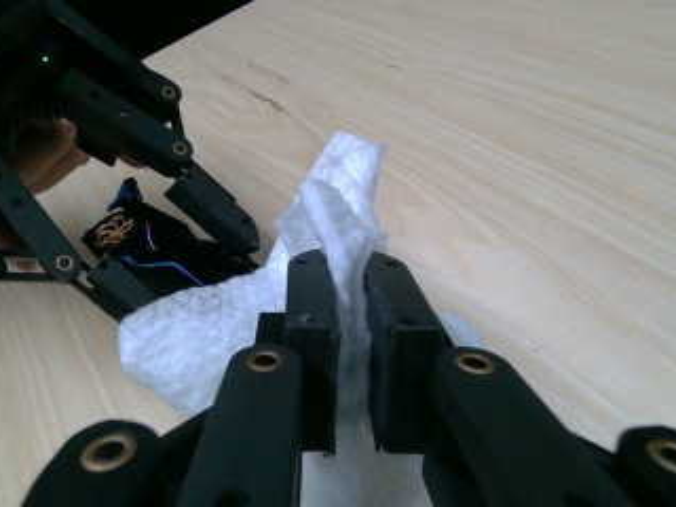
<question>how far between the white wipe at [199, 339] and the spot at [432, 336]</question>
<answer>Around 2.7 in.</answer>
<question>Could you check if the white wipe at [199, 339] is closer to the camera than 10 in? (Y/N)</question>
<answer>Y</answer>
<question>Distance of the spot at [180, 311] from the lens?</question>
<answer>It's roughly 5.0 in from the lens.</answer>
